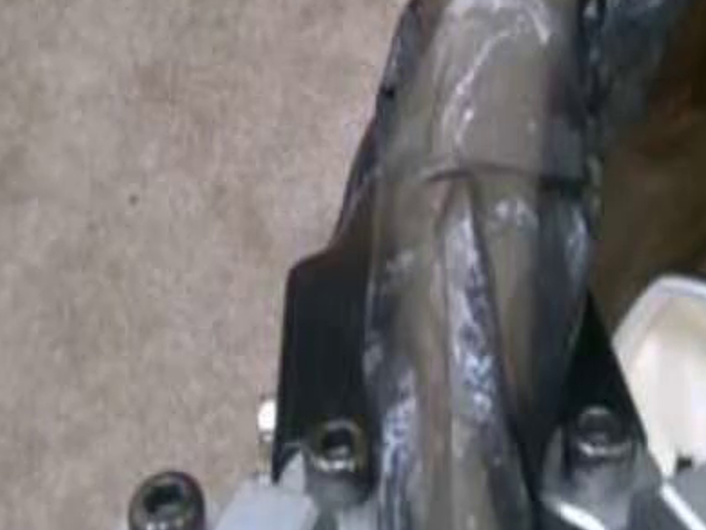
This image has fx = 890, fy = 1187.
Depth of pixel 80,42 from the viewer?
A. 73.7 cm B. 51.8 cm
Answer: A. 73.7 cm
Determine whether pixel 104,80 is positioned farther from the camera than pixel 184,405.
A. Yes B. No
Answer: A. Yes
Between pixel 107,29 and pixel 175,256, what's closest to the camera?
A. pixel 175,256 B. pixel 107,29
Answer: A. pixel 175,256
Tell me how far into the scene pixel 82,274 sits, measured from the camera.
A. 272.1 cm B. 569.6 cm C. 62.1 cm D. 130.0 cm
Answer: C. 62.1 cm
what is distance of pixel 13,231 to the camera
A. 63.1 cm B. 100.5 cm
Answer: A. 63.1 cm
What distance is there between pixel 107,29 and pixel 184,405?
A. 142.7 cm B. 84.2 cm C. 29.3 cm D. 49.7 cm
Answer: C. 29.3 cm
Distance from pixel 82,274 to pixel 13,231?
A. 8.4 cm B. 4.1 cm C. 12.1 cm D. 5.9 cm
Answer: D. 5.9 cm
